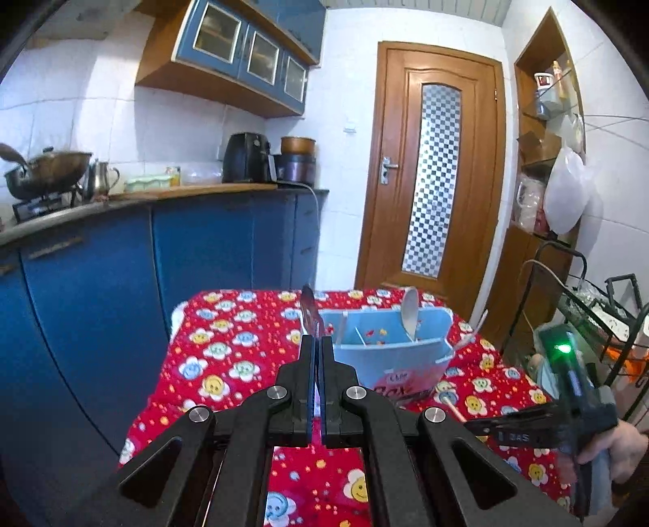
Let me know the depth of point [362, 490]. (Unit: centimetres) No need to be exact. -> 17 cm
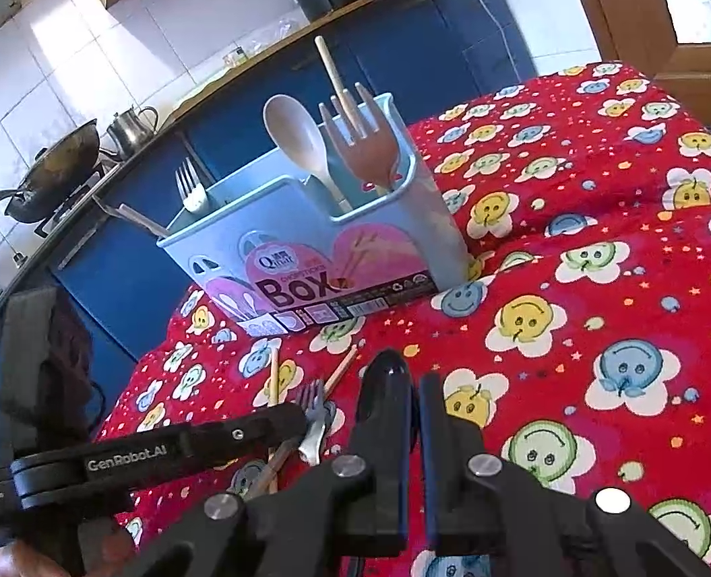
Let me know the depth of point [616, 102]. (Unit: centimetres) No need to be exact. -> 29 cm
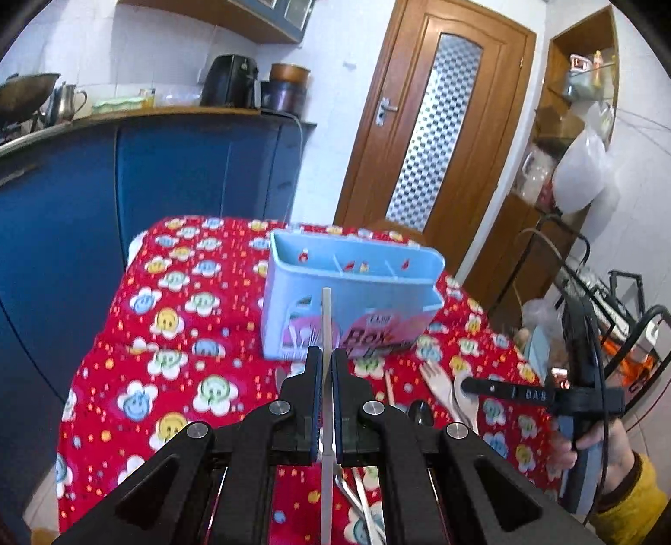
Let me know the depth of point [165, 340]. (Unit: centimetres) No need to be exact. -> 23 cm
